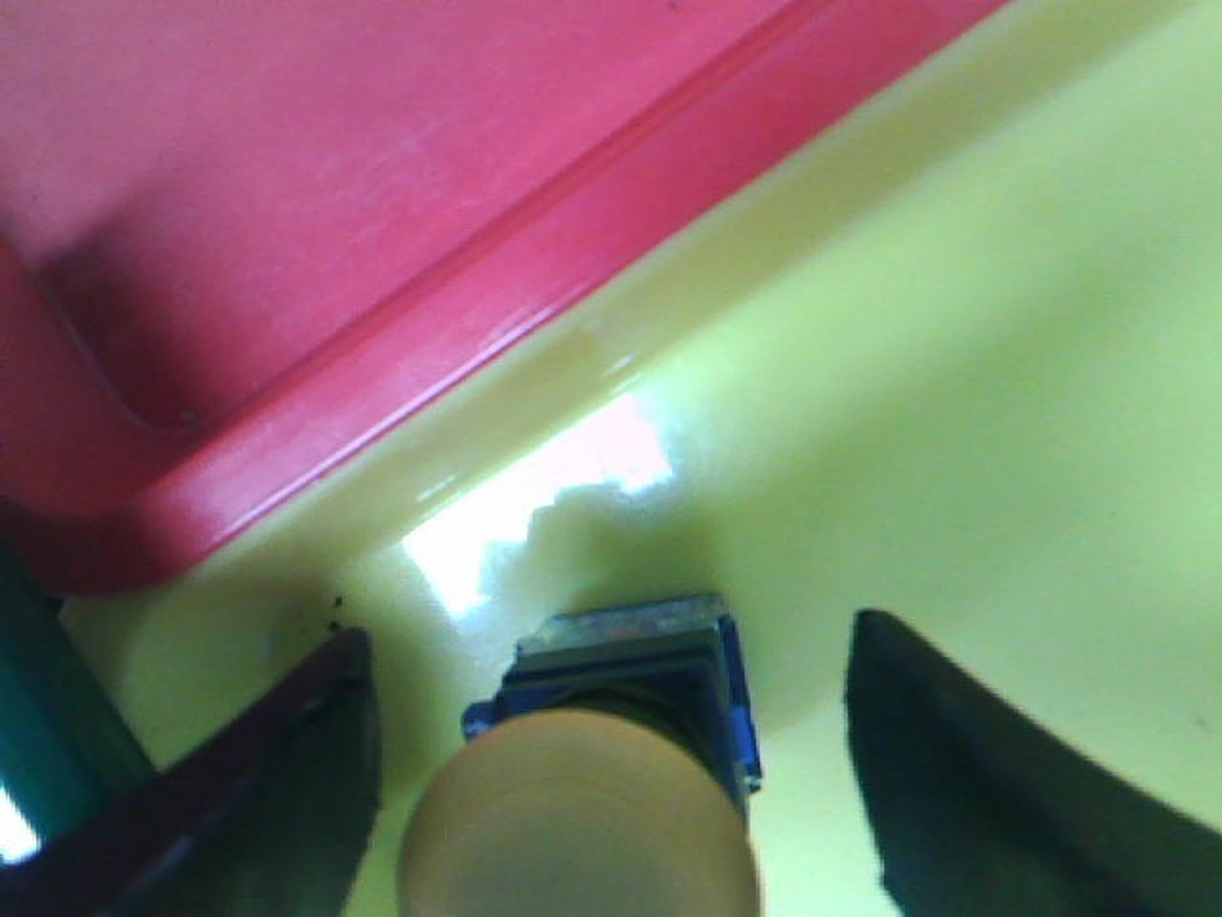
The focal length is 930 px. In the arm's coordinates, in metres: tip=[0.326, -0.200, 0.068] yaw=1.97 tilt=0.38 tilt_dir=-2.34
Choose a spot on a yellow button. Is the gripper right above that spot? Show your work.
Yellow button: at (579, 812)
Going straight down, the gripper lands at: (622, 692)
Offset right in the picture ≈ 0.001 m
Offset up in the picture ≈ -0.003 m
Picture right, in the arm's axes = (cos(yaw), sin(yaw)) = (cos(1.97), sin(1.97)) = (-0.389, 0.921)
Picture up, in the arm's axes = (-sin(yaw), cos(yaw)) = (-0.921, -0.389)
Move = offset right * picture right + offset up * picture up = 0.001 * (-0.389, 0.921) + (-0.003) * (-0.921, -0.389) = (0.002, 0.002) m
New position = tip + move = (0.326, -0.200) + (0.002, 0.002) = (0.328, -0.198) m
Length of the move = sqrt(0.002^2 + 0.002^2) = 0.003 m
Lined up (within 0.02 m)? 0.003 < 0.02, so yes
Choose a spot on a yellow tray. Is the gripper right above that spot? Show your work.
Yellow tray: at (955, 383)
Going straight down, the gripper lands at: (622, 692)
Offset right in the picture ≈ 0.049 m
Offset up in the picture ≈ 0.039 m
Picture right, in the arm's axes = (cos(yaw), sin(yaw)) = (cos(1.97), sin(1.97)) = (-0.389, 0.921)
Picture up, in the arm's axes = (-sin(yaw), cos(yaw)) = (-0.921, -0.389)
Move = offset right * picture right + offset up * picture up = 0.049 * (-0.389, 0.921) + 0.039 * (-0.921, -0.389) = (-0.055, 0.030) m
New position = tip + move = (0.326, -0.200) + (-0.055, 0.030) = (0.271, -0.170) m
Length of the move = sqrt((-0.055)^2 + 0.030^2) = 0.063 m
Lined up (within 0.02 m)? 0.063 >= 0.02, so no
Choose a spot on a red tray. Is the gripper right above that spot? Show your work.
Red tray: at (382, 190)
Going straight down, the gripper lands at: (622, 692)
Offset right in the picture ≈ -0.043 m
Offset up in the picture ≈ 0.075 m
Picture right, in the arm's axes = (cos(yaw), sin(yaw)) = (cos(1.97), sin(1.97)) = (-0.389, 0.921)
Picture up, in the arm's axes = (-sin(yaw), cos(yaw)) = (-0.921, -0.389)
Move = offset right * picture right + offset up * picture up = -0.043 * (-0.389, 0.921) + 0.075 * (-0.921, -0.389) = (-0.052, -0.069) m
New position = tip + move = (0.326, -0.200) + (-0.052, -0.069) = (0.274, -0.269) m
Length of the move = sqrt((-0.052)^2 + (-0.069)^2) = 0.086 m
Lined up (within 0.02 m)? 0.086 >= 0.02, so no
